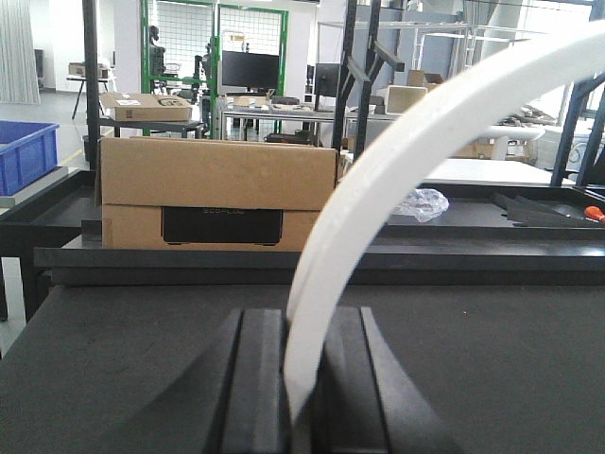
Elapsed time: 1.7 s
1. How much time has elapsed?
1.7 s
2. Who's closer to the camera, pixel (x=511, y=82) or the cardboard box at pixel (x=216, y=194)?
pixel (x=511, y=82)
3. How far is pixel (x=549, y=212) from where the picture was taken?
roughly 1826 mm
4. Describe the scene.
A dark work surface fills the foreground, with a curved white tube-like object and dark gripper parts in front of it. Behind it are a long box, a clear crumpled plastic bag and a crate at the left edge. Further back are desks with monitors, a green-framed mesh panel and bright windows.
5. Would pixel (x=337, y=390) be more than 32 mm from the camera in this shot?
yes
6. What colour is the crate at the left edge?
Blue.
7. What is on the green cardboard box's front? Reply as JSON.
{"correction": "The large cardboard box is brown, not green.", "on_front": "a black rectangular patch"}
